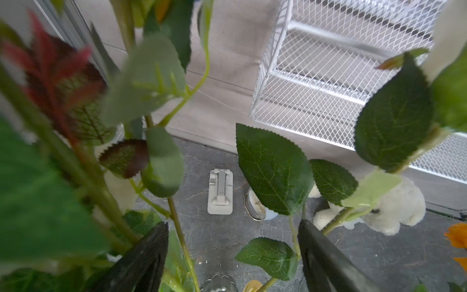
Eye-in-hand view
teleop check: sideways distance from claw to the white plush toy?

right 30.3 cm

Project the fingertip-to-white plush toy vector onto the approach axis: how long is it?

14.9 cm

